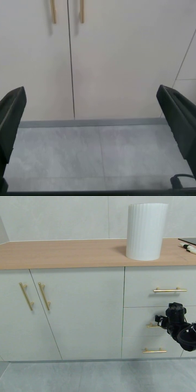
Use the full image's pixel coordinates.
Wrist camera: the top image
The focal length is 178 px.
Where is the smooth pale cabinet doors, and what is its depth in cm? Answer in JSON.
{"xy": [124, 54], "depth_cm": 61.4}
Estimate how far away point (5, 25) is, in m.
0.524
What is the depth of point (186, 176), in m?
0.763
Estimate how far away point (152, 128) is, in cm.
94.0
